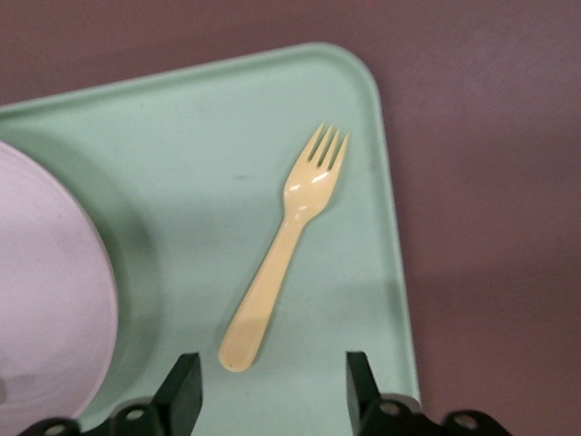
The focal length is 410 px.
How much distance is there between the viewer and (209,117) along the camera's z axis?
22.9 cm

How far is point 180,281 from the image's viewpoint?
0.247 m

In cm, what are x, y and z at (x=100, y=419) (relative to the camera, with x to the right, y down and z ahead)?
(-12.6, 13.4, 27.1)

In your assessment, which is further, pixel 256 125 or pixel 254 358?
pixel 254 358

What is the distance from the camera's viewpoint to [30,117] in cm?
23.9

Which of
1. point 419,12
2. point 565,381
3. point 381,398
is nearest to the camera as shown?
point 381,398

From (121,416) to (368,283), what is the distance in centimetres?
15.5

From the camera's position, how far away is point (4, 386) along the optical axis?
0.266 metres

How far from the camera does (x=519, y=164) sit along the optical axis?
8.60 inches

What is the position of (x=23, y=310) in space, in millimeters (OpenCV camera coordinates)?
(-167, 58, 257)

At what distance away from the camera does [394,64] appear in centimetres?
21.6

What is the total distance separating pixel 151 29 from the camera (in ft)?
0.740

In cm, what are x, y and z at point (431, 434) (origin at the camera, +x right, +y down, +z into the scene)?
(3.8, 5.8, 10.7)

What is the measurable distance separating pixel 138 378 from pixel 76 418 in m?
0.057

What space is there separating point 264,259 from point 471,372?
0.142m

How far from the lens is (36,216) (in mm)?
244

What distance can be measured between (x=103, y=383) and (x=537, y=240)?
279mm

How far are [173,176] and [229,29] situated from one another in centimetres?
8.7

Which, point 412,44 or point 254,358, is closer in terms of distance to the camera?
point 412,44

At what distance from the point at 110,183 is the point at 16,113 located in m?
0.065

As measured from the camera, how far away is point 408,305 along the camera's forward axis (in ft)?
0.780

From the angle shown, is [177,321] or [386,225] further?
[177,321]

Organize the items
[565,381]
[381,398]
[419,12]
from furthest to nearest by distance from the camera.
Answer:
[565,381]
[419,12]
[381,398]
